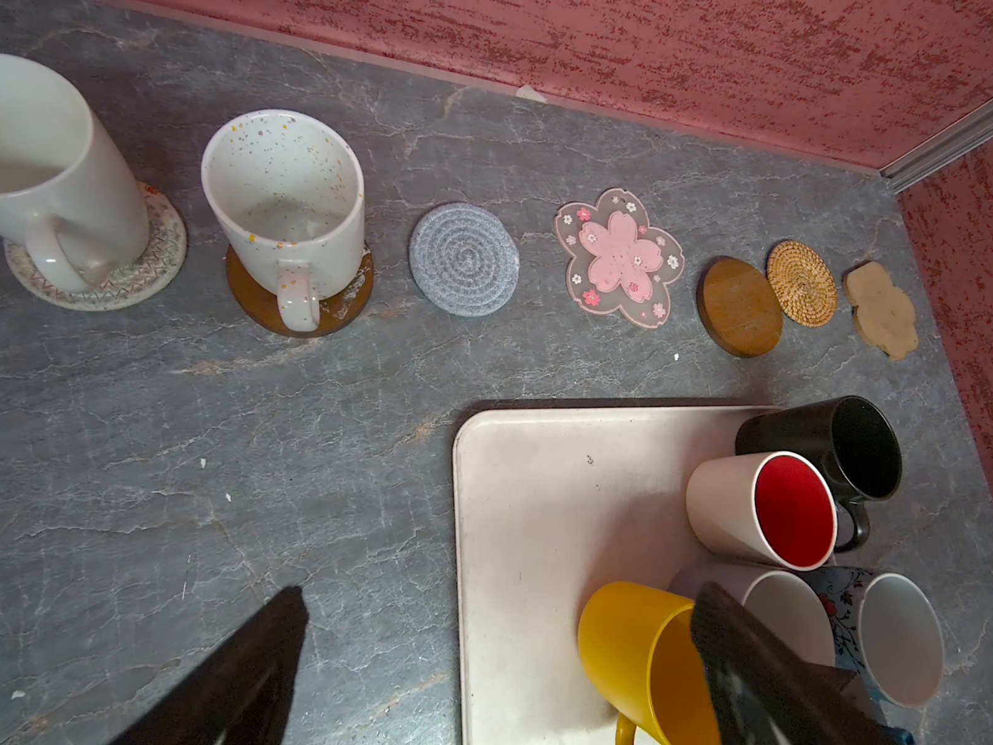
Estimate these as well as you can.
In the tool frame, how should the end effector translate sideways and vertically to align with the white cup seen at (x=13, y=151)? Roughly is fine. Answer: Shift 298 mm left and 84 mm up.
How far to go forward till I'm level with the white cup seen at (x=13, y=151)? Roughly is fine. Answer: Approximately 224 mm.
